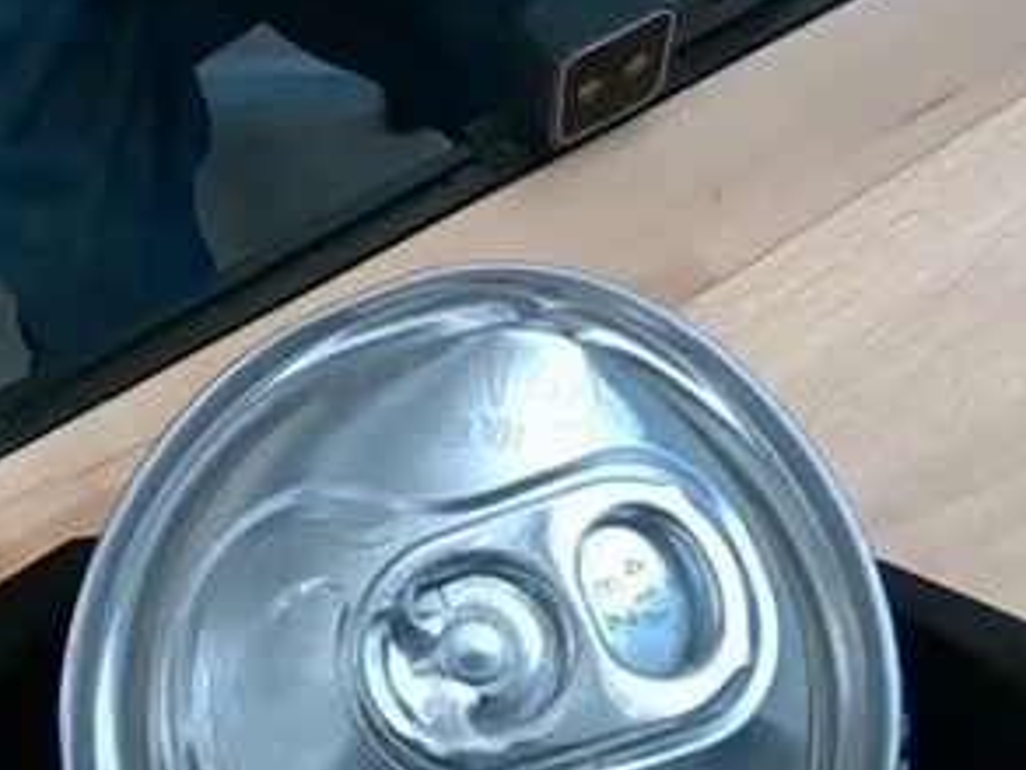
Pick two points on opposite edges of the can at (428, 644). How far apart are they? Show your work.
True size ~ 5.2 cm
Endpoints: (71, 644), (891, 644)
Size in the image = 891 - 71 = 820 px
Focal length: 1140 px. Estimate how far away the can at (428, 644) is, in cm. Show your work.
Depth = focal length * true size / size in the image = 1140 * 5.2 / 820 = 7.2 cm
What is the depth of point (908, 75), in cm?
39.8
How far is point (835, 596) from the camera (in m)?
0.07
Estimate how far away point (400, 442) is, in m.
0.08
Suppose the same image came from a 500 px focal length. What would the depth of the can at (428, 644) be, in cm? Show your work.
Depth = focal length * true size / size in the image = 500 * 5.2 / 820 = 3.2 cm
